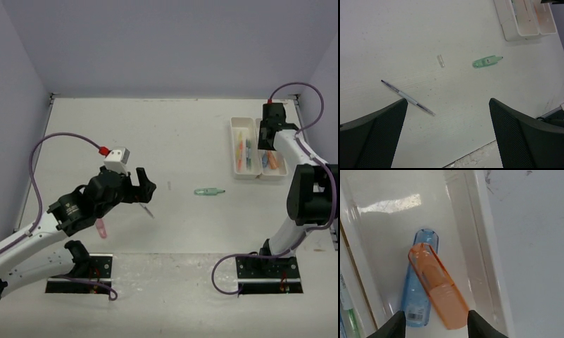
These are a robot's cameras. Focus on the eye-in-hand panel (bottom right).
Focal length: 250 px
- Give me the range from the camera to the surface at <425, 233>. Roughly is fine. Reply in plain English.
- The camera is separated from the surface at <425, 233> by 22 cm.
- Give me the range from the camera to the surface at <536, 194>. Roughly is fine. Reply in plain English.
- The camera is separated from the surface at <536, 194> by 26 cm.
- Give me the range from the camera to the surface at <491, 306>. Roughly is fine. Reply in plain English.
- The camera is separated from the surface at <491, 306> by 21 cm.
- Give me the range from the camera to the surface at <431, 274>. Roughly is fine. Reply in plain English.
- The camera is separated from the surface at <431, 274> by 21 cm.
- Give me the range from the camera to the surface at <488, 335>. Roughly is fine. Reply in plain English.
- The camera is separated from the surface at <488, 335> by 10 cm.
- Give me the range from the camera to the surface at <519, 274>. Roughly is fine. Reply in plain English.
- The camera is separated from the surface at <519, 274> by 26 cm.
